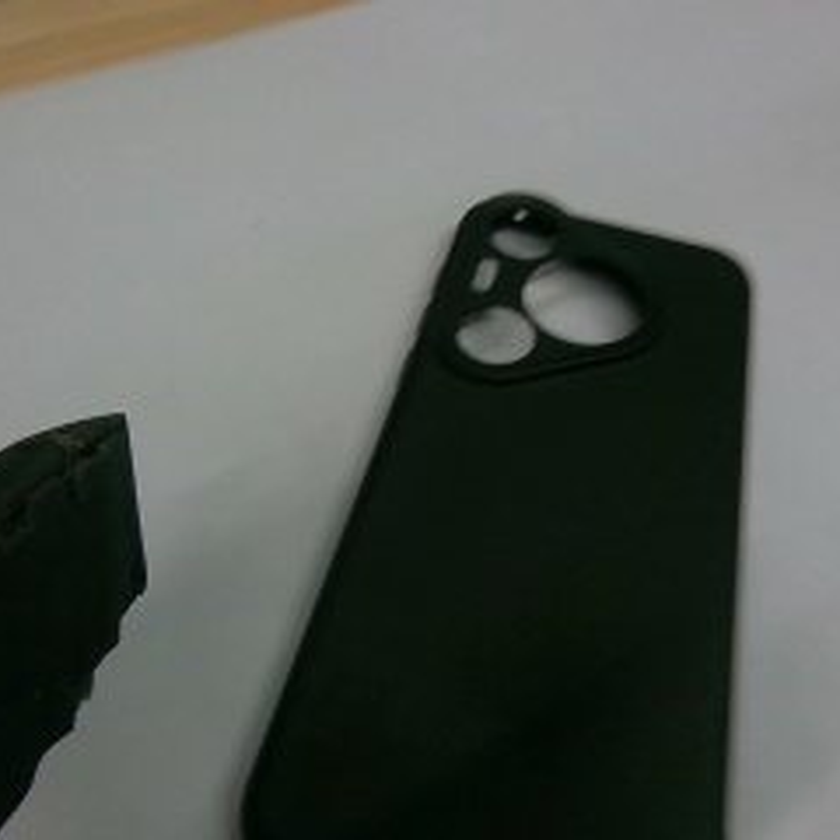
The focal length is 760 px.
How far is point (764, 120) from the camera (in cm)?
24.7
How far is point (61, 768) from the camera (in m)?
0.129
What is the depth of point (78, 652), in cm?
7.8
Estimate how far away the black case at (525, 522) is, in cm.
15.2
